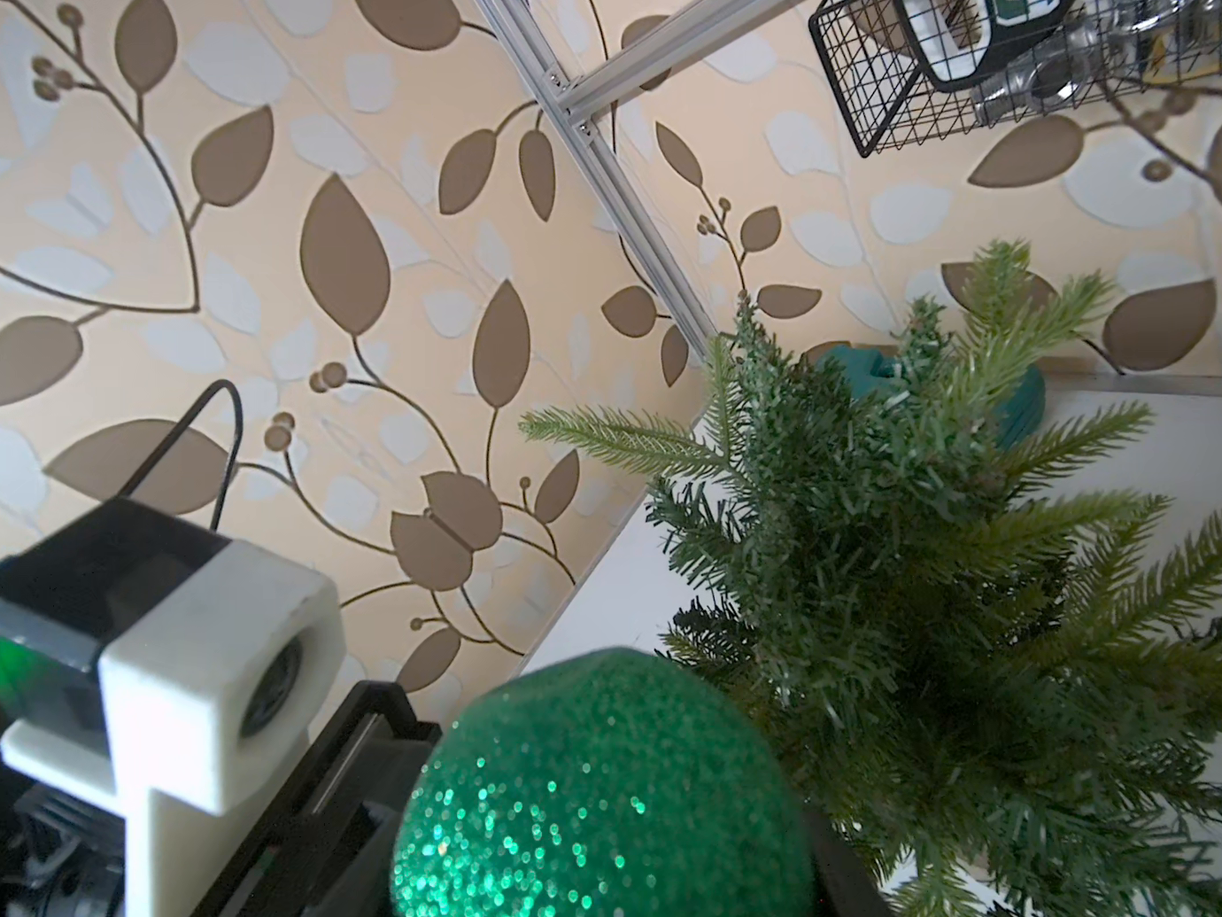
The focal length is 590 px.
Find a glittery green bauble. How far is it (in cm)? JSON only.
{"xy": [605, 882], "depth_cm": 6.5}
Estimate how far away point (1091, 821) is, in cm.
20.7
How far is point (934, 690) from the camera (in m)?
0.254
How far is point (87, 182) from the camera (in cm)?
53.9
